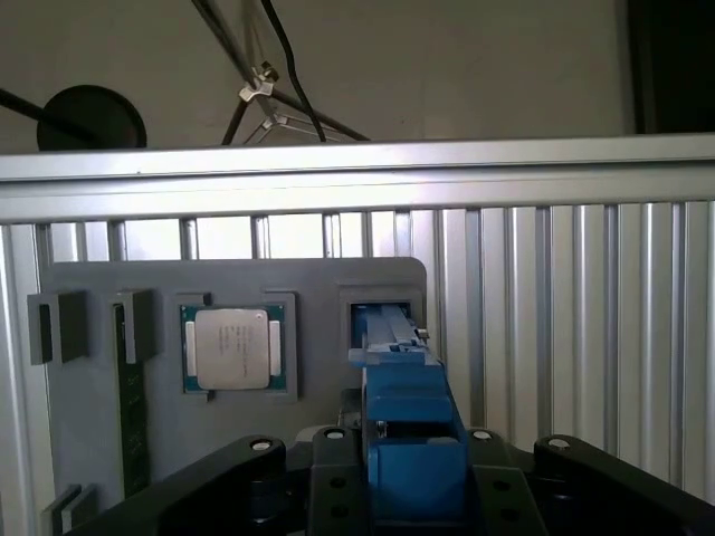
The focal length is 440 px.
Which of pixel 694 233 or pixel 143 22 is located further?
pixel 143 22

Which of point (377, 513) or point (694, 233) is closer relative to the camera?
point (377, 513)

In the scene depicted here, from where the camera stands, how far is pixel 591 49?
3.495ft

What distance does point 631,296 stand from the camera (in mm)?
255

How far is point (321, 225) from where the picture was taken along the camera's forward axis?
24.6cm

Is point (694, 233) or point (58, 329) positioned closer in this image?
point (58, 329)

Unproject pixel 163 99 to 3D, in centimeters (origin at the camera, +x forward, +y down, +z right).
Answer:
(103.7, -41.3, -45.6)

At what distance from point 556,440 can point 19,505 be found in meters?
0.291

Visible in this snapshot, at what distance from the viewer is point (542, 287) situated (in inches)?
9.95

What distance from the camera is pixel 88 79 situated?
1.033m

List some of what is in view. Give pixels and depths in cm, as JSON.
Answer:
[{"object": "disk", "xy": [407, 430], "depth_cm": 10.3}]

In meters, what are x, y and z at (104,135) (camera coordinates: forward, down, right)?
(1.009, -0.320, -0.581)

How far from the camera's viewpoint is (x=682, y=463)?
258 mm

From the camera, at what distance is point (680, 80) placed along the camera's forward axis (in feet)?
3.218

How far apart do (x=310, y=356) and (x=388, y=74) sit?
96.6 centimetres

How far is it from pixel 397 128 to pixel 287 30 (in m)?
0.346

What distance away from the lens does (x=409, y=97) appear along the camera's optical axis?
3.449ft
